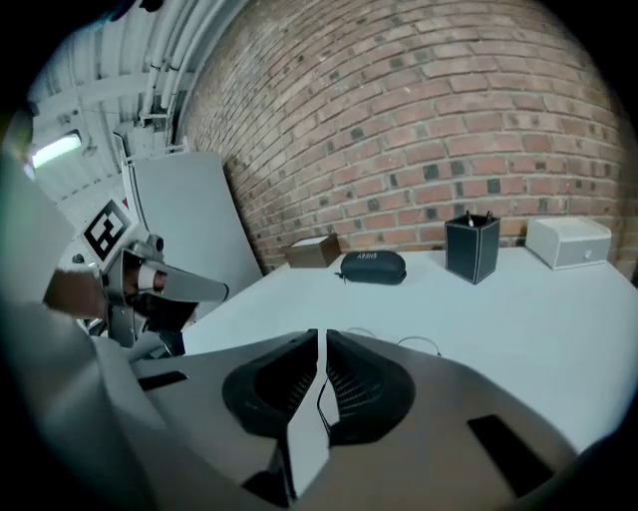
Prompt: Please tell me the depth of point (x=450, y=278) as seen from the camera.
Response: Somewhere near 272 millimeters.

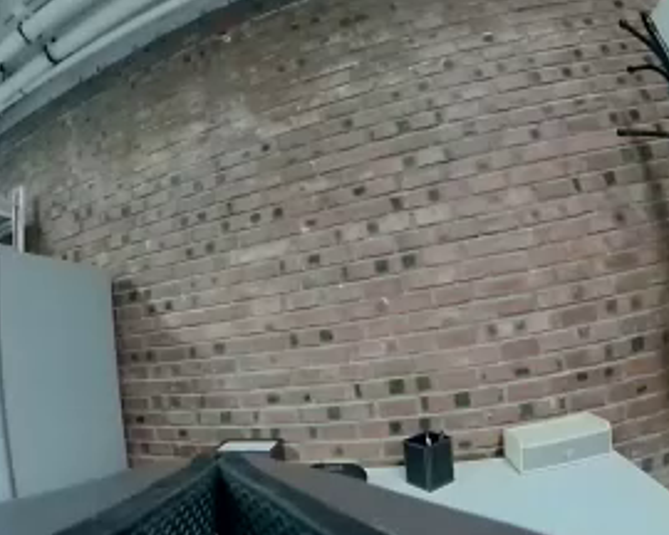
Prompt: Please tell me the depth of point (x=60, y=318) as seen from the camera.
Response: Somewhere near 937 millimeters.

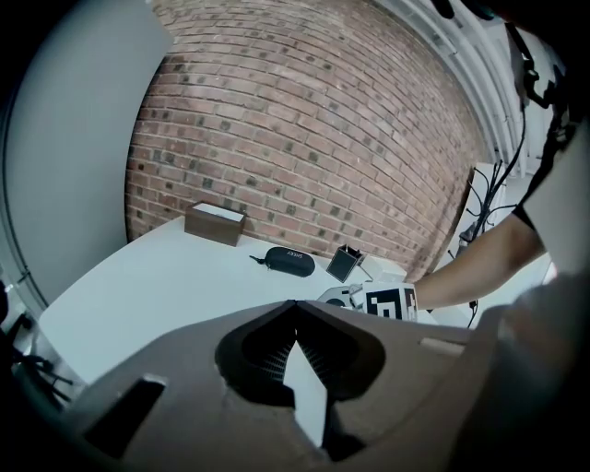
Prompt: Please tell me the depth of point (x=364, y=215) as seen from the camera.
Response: Somewhere near 650 millimeters.

